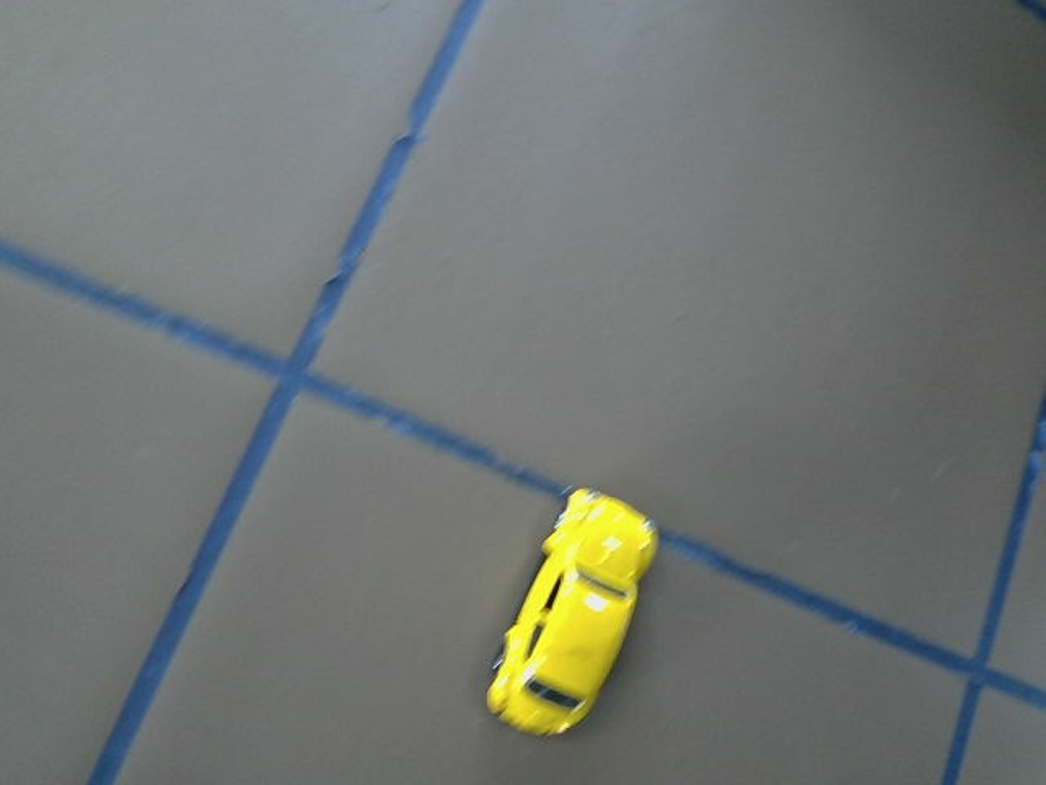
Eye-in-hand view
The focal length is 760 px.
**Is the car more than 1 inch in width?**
yes

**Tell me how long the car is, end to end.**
4.3 inches

